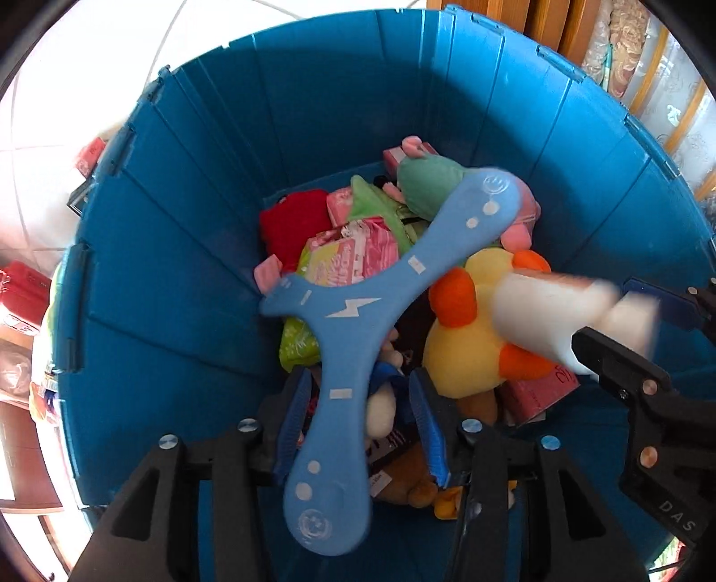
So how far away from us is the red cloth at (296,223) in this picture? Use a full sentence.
The photo places the red cloth at (296,223) at a depth of 0.328 meters.

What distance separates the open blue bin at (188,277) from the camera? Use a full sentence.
The open blue bin at (188,277) lies at roughly 0.167 meters from the camera.

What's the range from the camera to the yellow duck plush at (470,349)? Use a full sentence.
The depth of the yellow duck plush at (470,349) is 0.183 meters.

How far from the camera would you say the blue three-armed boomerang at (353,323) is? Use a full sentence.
The distance between the lens and the blue three-armed boomerang at (353,323) is 0.179 meters.

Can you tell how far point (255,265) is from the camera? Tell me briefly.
Point (255,265) appears at a camera distance of 0.309 meters.

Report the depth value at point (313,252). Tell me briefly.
Point (313,252) lies at roughly 0.281 meters from the camera.

